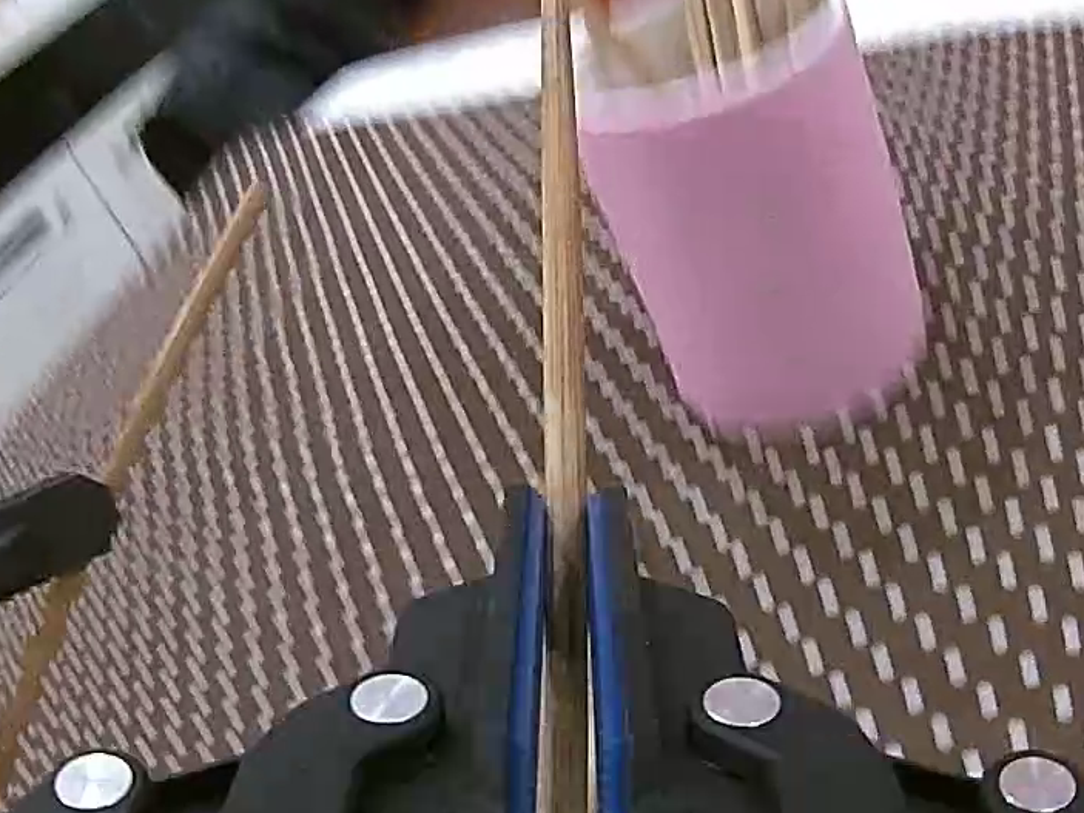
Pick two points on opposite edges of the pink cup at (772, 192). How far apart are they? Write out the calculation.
Physical size ≈ 7.5 cm
Endpoints: (614, 238), (889, 158)
Size in pixels = √((889 - 614)² + (238 - 158)²) = 286 px
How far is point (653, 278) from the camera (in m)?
0.256
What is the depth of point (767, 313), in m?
0.241
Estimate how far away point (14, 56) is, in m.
1.102
